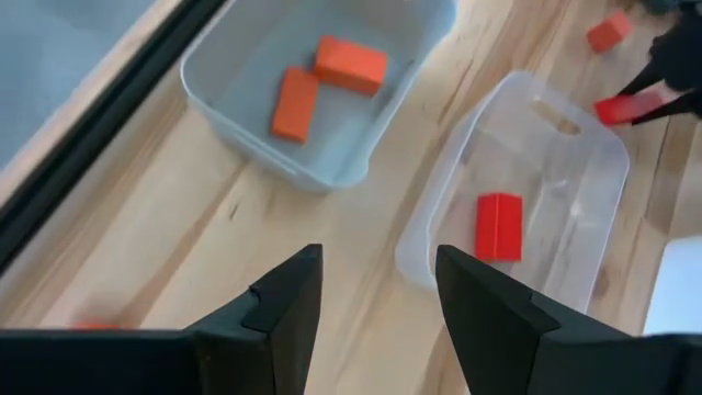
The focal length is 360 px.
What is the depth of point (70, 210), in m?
0.261
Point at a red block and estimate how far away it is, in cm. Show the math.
Pixel: (498, 221)
Endpoints: (498, 193), (498, 260)
Size in pixels = 260 - 193 = 67 px
True size ~ 6.1 cm
Depth = focal length * true size / size in pixels = 360 * 6.1 / 67 = 32.8 cm
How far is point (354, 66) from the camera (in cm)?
31.0
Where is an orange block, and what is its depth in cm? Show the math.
Pixel: (349, 65)
Endpoints: (317, 56), (384, 75)
Size in pixels = sqrt((384 - 317)**2 + (75 - 56)**2) = 70 px
True size ~ 6.1 cm
Depth = focal length * true size / size in pixels = 360 * 6.1 / 70 = 31.4 cm
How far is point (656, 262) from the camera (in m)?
0.411
